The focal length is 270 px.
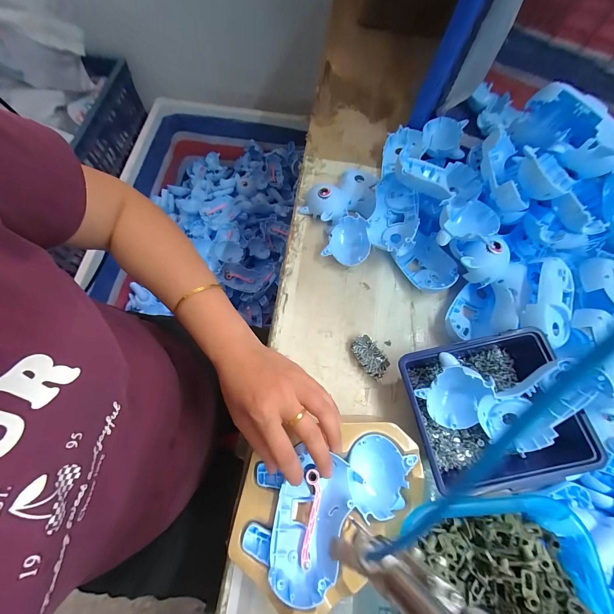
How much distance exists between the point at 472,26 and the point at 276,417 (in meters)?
0.54

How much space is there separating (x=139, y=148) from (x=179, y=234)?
982 mm

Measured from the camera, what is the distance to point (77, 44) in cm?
77.4

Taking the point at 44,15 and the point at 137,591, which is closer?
the point at 137,591

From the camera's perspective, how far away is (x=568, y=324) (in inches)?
12.48

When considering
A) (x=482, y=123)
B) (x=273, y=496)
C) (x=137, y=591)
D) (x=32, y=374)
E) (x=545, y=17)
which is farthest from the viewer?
(x=545, y=17)

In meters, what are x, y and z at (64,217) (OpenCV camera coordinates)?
(-0.198, -0.073, 0.221)

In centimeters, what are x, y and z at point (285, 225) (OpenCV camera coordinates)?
(-6.8, -25.8, 85.1)

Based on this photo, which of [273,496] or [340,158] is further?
[340,158]

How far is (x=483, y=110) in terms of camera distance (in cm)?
47.4

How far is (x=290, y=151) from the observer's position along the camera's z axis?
0.97 meters

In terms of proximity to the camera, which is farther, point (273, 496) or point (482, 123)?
point (482, 123)

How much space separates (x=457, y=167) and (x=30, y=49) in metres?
1.23

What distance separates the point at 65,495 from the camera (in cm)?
16.3

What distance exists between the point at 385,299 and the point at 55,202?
1.212 feet

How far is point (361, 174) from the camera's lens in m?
0.44

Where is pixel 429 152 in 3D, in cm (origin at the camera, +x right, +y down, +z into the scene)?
(20.6, -25.9, 45.3)

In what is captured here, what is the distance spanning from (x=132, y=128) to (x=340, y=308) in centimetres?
126.1

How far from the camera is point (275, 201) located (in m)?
0.95

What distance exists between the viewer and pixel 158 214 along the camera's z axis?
0.31 m

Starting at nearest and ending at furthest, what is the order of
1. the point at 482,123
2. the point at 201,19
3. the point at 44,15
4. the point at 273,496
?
the point at 273,496
the point at 482,123
the point at 201,19
the point at 44,15

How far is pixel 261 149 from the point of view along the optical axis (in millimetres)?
1009

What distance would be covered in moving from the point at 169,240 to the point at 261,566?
1.100 ft
